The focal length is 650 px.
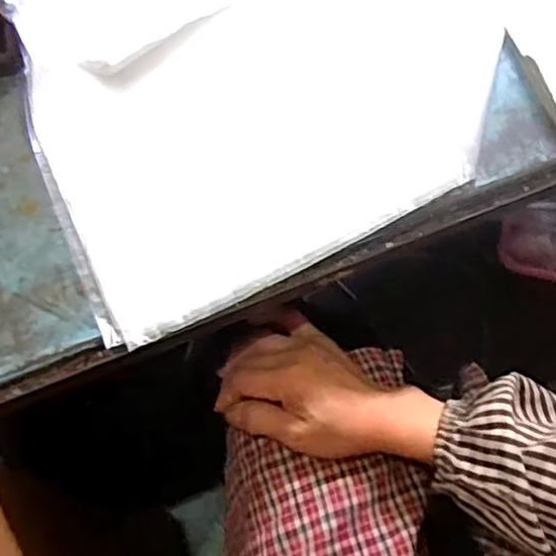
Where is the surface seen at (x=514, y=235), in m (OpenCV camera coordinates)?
(0.355, -0.064, 0.970)

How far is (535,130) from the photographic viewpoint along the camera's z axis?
463 millimetres

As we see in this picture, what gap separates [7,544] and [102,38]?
0.358 m

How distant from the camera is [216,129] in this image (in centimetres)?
49.9

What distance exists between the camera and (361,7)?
51.7 centimetres

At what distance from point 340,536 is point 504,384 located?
0.148 metres

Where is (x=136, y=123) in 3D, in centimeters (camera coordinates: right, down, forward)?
(-10.8, -11.9, 49.6)

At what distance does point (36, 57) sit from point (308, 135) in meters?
0.213

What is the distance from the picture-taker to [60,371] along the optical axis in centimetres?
42.7

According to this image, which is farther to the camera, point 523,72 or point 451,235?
point 451,235

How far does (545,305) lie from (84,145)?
2.778 feet

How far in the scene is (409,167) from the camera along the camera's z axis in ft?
1.484

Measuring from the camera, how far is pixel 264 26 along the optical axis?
0.516 metres

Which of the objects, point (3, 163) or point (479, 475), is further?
point (3, 163)

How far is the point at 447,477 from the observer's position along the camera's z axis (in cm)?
43.6

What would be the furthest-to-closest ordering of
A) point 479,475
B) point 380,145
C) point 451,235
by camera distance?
point 451,235 > point 380,145 > point 479,475

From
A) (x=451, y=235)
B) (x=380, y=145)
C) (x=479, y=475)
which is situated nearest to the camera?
(x=479, y=475)

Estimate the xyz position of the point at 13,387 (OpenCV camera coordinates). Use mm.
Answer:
(-164, 67, 424)

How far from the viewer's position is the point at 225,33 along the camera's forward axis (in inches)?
20.31

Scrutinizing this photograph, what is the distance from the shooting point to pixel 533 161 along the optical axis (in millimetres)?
454

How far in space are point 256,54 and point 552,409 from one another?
0.347 m

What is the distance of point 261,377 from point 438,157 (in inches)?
7.81

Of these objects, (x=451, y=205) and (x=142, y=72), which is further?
(x=142, y=72)
